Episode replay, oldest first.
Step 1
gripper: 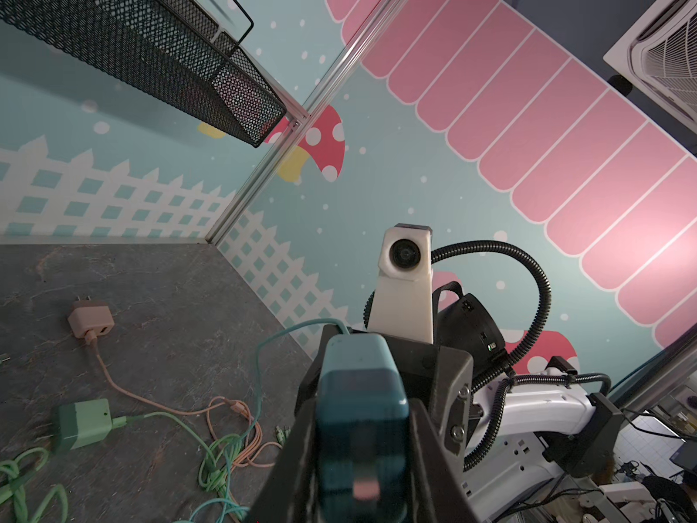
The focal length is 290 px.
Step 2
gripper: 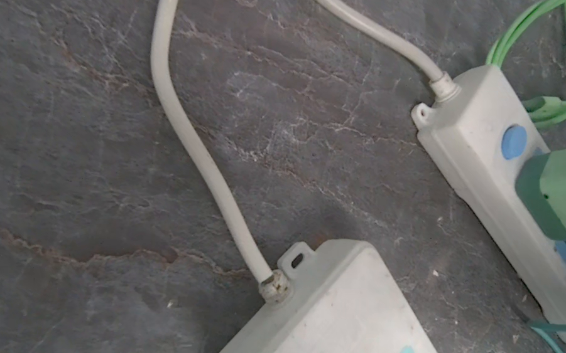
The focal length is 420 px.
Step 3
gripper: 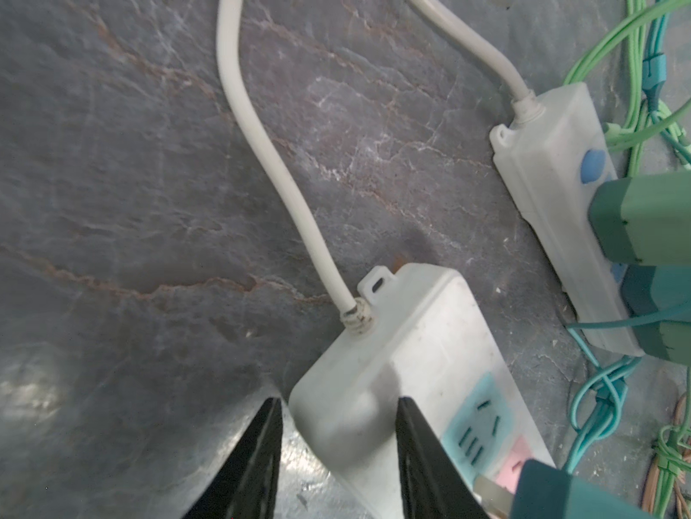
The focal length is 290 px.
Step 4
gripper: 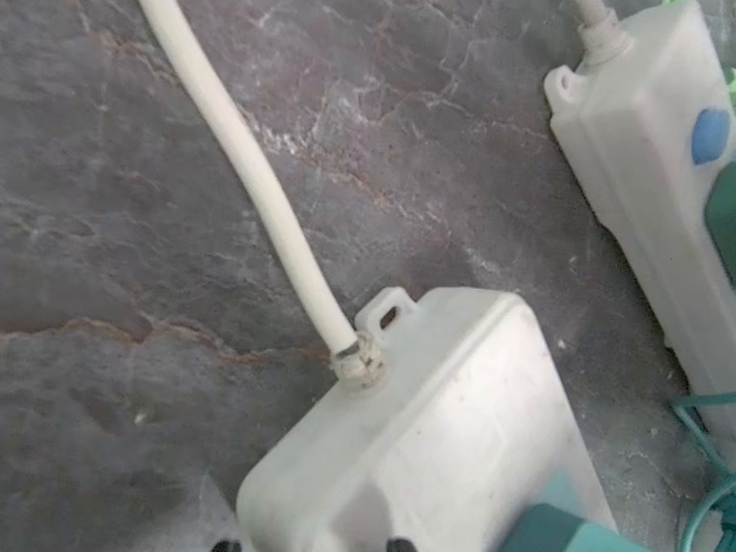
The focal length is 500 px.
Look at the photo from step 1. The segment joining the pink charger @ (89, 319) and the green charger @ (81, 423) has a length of 0.146 metres.
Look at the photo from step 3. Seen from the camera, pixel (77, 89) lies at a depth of 0.075 metres.
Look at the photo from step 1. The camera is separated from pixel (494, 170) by 0.687 metres.
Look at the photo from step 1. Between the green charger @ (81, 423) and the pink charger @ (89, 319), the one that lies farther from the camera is the pink charger.
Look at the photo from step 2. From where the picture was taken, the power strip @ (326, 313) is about 0.155 metres away.
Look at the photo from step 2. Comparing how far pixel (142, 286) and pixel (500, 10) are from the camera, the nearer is pixel (142, 286).
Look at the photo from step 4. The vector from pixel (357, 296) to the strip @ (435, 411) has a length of 0.037 metres.
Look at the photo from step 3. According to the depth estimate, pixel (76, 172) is 0.076 metres from the camera.
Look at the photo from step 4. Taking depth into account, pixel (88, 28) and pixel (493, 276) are 0.124 metres apart.
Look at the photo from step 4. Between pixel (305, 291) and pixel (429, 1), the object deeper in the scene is pixel (429, 1).
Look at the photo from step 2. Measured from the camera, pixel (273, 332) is 0.150 metres away.
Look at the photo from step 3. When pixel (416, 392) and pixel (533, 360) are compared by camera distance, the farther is pixel (533, 360).
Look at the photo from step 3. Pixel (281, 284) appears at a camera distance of 0.108 metres.
